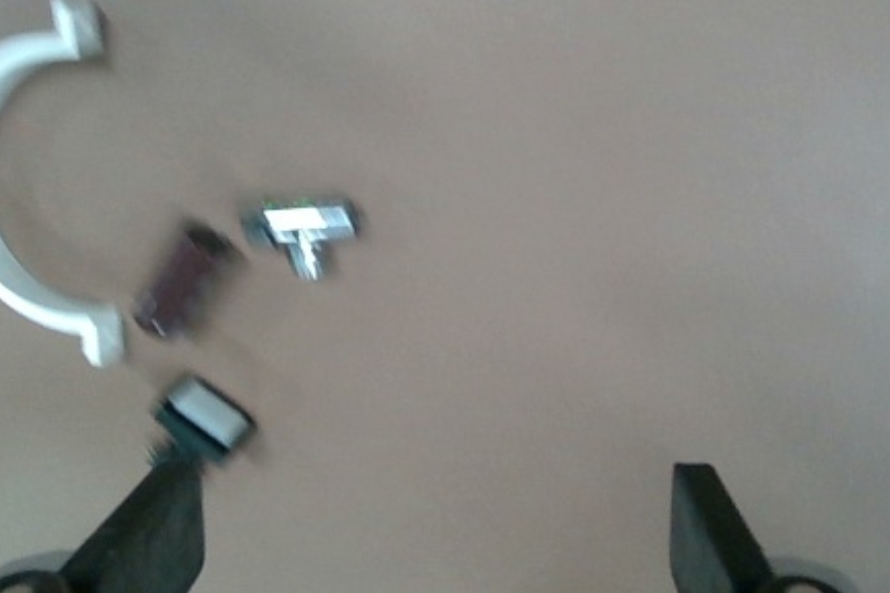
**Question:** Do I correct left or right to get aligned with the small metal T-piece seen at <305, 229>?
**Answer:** The answer is left.

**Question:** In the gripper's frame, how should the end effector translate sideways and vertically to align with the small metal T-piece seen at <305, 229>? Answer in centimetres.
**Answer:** The gripper should go 8 centimetres to the left and 3 centimetres up.

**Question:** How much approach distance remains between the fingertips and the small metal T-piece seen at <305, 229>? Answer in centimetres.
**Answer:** Estimated 26 centimetres.

